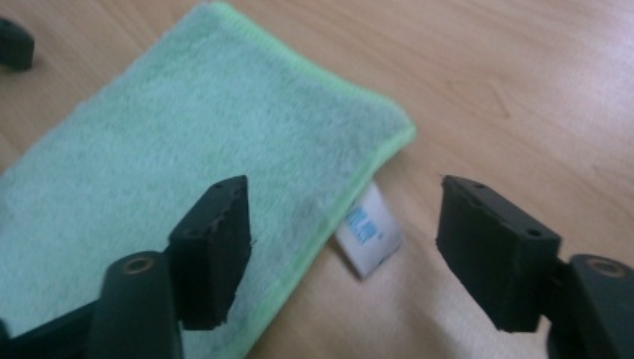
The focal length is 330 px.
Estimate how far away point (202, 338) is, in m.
0.089
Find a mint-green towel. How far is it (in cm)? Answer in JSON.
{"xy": [220, 108], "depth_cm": 14.6}
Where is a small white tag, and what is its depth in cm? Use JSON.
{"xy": [368, 234], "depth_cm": 11.6}
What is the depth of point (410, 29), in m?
0.171
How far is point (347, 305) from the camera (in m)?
0.114
